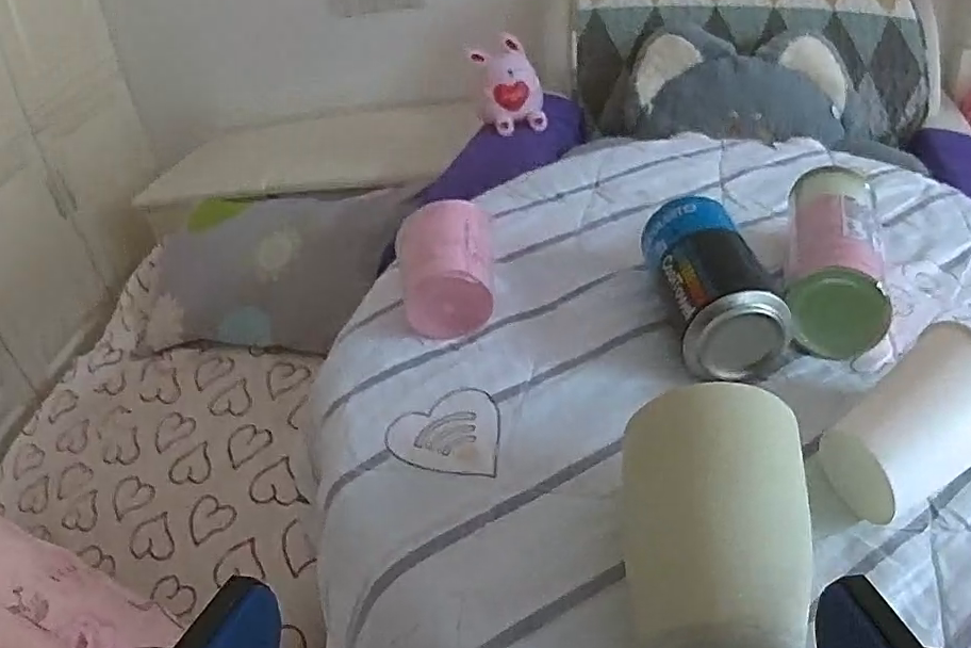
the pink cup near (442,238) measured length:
8.9cm.
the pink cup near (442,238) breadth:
5.7cm.
